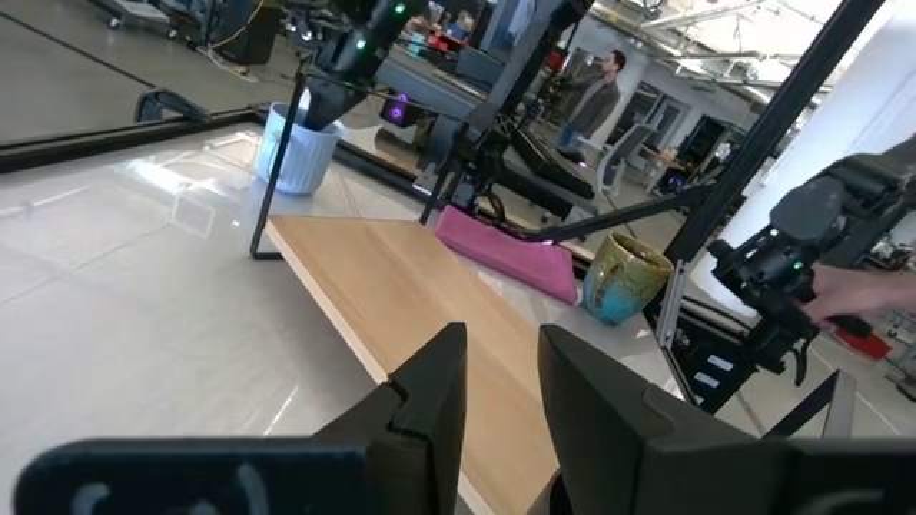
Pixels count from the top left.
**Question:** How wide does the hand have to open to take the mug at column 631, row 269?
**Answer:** 0.099 meters or so.

